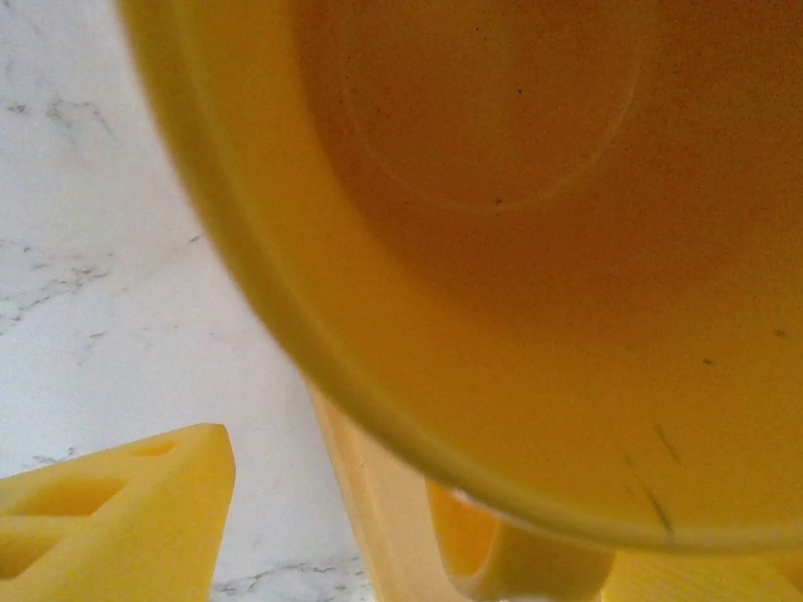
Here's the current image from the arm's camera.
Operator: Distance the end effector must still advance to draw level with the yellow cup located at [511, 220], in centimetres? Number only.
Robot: 4.0
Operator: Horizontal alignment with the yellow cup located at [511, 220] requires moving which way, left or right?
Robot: right
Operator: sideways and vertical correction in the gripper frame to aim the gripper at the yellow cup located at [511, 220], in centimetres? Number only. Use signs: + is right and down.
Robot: (2.4, -3.3)
